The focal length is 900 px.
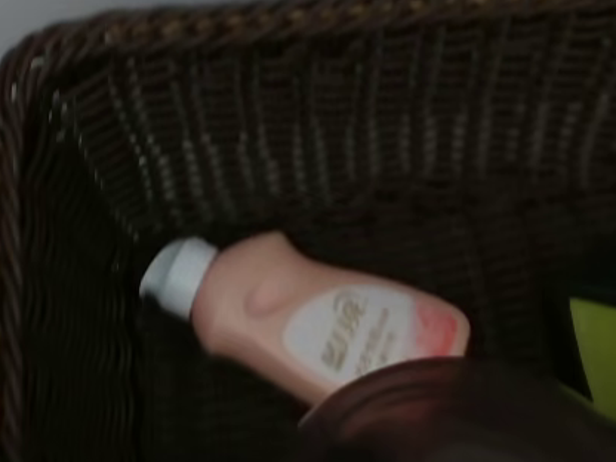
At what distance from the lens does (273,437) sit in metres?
0.317

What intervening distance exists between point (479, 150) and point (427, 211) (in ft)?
0.104

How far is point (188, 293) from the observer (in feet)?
0.999

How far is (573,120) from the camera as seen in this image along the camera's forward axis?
0.364 m

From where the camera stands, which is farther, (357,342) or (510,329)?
(510,329)

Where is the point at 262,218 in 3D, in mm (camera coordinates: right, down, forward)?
(-18, -5, 361)

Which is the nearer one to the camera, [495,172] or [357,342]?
[357,342]

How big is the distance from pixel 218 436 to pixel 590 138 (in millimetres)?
189

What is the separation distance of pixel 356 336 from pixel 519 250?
3.97 inches

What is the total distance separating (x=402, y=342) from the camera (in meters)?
0.286

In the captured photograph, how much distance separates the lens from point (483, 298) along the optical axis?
347 mm

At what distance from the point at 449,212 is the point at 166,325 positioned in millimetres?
121

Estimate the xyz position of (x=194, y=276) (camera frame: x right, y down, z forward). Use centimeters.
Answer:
(-3.9, 1.5, 30.6)

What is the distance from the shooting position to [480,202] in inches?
14.45

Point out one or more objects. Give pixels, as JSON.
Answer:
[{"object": "pink bottle", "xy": [319, 329]}]

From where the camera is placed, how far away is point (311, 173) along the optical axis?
1.185 ft

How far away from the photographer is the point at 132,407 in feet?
1.043
